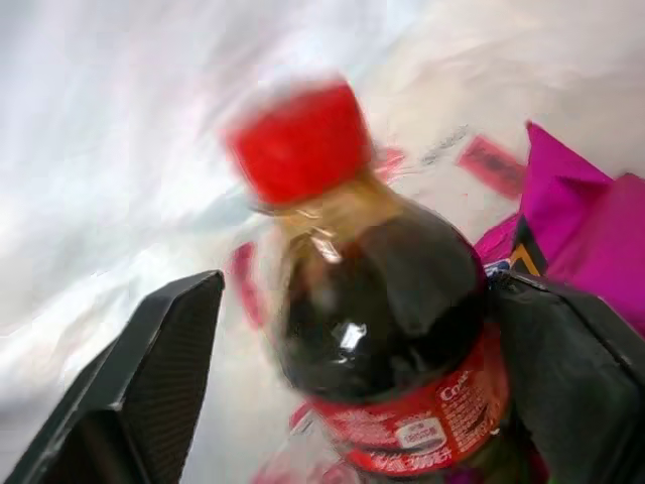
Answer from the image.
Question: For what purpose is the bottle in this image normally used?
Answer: It is normally used to hold a beverage for drinking.

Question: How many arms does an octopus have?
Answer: An octopus has eight arms.

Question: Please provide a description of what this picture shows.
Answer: The picture shows a bottle of dark liquid with a red cap and a red label between two black gripper fingers, with a whitish, wrinkled surface behind it and a bright magenta wrapper to the right.

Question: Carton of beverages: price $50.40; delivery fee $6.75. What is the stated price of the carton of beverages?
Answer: $50.40

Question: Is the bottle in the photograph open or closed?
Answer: The bottle is closed.

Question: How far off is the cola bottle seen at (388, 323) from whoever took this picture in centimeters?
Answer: about 8.3 cm

